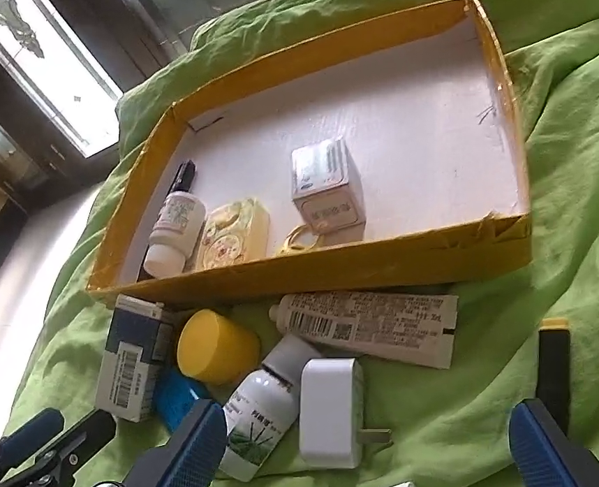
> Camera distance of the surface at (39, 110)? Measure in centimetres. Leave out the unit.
164.3
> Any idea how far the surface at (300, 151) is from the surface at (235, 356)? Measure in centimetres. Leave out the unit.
12.7
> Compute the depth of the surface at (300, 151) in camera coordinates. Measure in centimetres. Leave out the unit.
26.2
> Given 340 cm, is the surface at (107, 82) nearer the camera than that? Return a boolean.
True
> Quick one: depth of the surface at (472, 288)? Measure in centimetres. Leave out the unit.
20.0
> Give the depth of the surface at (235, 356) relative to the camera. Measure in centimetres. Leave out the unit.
22.8
